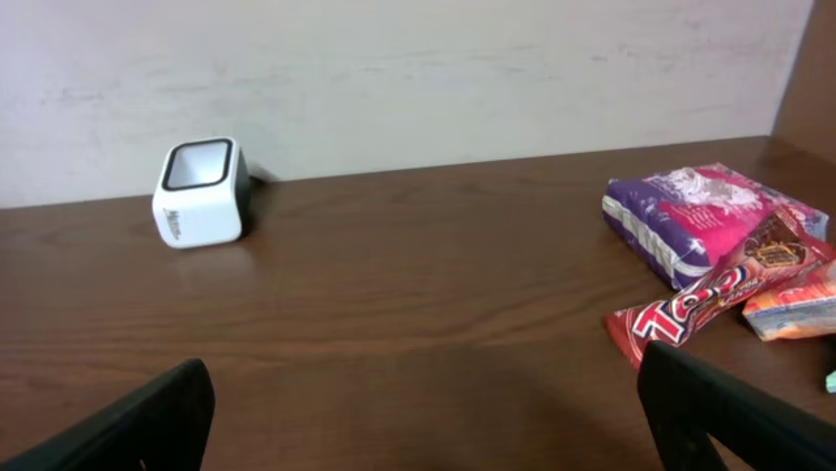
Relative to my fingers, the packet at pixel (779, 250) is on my right.
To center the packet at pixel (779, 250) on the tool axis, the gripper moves 26.0 cm to the right and 6.5 cm down.
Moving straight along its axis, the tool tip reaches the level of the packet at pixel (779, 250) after 19.9 cm.
